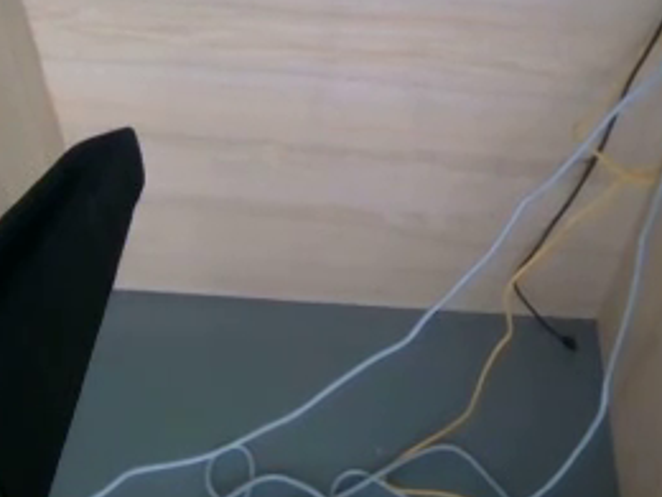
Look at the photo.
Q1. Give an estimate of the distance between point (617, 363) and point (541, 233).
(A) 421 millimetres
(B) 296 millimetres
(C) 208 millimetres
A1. (C) 208 millimetres

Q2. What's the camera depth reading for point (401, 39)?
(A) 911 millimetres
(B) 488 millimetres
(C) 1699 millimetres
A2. (A) 911 millimetres

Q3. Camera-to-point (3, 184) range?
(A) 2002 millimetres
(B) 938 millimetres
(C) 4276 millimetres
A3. (B) 938 millimetres

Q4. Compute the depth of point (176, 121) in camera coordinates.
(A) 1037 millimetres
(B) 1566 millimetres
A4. (A) 1037 millimetres

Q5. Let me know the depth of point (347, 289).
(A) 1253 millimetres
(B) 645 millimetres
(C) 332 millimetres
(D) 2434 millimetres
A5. (A) 1253 millimetres

